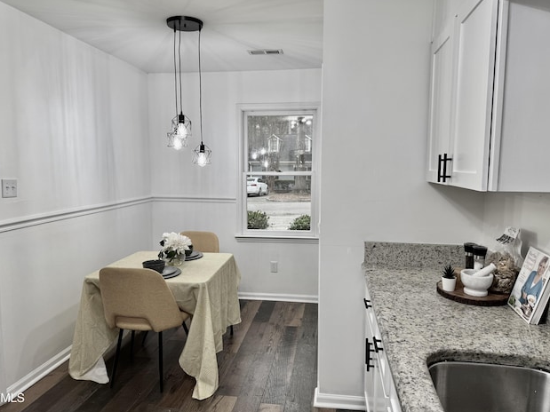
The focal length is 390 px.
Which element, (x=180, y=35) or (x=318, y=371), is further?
(x=180, y=35)

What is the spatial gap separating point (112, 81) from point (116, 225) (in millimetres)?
1336

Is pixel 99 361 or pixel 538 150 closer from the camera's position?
pixel 538 150

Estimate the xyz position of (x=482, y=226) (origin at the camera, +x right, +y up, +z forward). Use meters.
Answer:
(1.10, -0.11, 2.09)

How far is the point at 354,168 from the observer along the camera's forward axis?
2.16 m

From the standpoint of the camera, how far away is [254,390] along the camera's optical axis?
99.7 inches

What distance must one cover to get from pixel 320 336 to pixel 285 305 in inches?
72.8

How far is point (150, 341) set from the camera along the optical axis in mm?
3265

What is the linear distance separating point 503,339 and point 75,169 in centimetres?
303

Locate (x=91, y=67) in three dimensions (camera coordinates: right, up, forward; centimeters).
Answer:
(-154, 116, 330)

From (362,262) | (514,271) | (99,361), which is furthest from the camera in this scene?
(99,361)

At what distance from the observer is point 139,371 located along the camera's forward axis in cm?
277

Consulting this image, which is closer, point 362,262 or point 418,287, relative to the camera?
point 418,287

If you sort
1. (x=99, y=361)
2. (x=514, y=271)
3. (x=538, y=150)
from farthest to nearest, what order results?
1. (x=99, y=361)
2. (x=514, y=271)
3. (x=538, y=150)

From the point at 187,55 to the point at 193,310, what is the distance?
7.47 feet

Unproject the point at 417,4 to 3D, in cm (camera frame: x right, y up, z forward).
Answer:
(74, 105, 204)

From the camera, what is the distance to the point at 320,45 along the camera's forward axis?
3.21 metres

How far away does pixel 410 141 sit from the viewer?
2.11 metres

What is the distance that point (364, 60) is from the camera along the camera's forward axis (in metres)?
2.09

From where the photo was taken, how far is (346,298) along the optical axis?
2247 millimetres

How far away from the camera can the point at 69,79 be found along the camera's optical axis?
3.03 m

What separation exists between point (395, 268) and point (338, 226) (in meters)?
0.38

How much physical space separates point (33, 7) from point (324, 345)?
2.77 m
